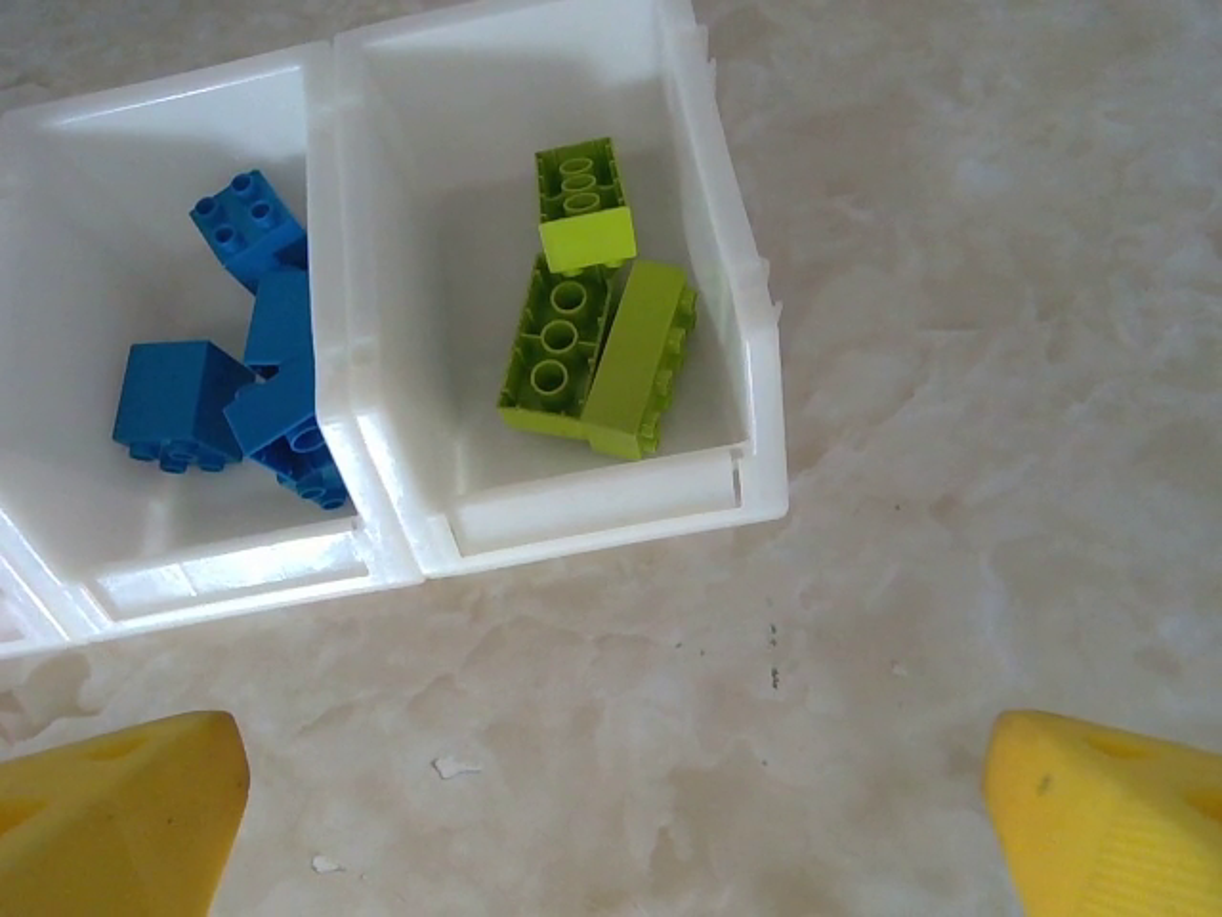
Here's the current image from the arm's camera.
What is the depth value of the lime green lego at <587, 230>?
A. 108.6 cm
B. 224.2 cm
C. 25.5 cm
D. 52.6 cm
C. 25.5 cm
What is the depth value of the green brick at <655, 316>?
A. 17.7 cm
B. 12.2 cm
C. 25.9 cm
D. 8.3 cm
C. 25.9 cm
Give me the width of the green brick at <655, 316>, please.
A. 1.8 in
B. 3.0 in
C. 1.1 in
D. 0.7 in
C. 1.1 in
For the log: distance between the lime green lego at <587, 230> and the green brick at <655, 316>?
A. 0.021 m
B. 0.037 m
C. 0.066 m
B. 0.037 m
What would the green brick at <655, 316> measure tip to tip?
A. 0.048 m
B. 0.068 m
B. 0.068 m
